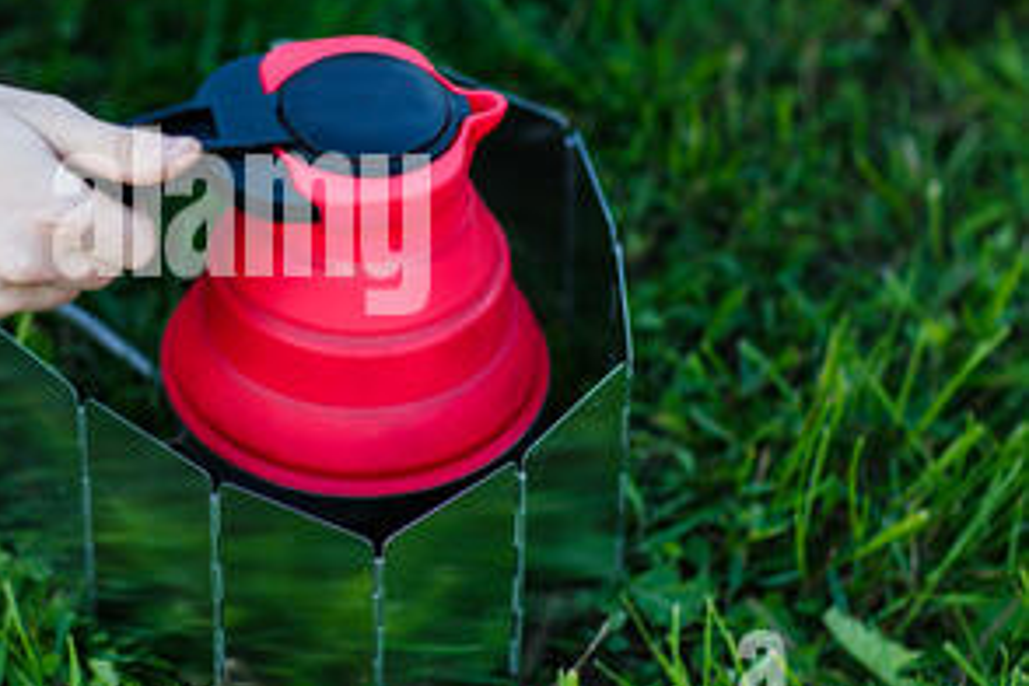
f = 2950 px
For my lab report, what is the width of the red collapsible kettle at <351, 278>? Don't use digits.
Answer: Seventeen centimetres.
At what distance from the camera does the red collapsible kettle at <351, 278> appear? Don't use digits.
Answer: One hundred eight centimetres.
